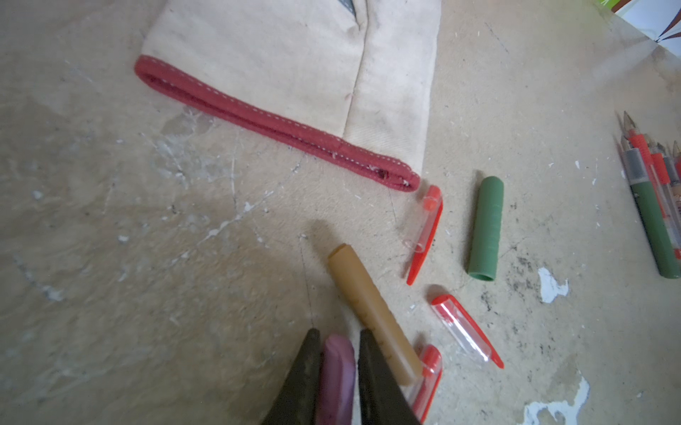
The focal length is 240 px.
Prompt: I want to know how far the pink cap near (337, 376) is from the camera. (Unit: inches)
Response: 3.2

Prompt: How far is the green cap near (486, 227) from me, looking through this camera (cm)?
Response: 13.3

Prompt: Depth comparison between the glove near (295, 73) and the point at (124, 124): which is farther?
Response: glove near (295, 73)

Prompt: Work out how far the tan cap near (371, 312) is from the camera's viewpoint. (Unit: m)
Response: 0.095

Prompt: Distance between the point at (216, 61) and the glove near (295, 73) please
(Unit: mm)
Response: 33

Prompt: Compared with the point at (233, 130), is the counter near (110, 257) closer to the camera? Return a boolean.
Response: true

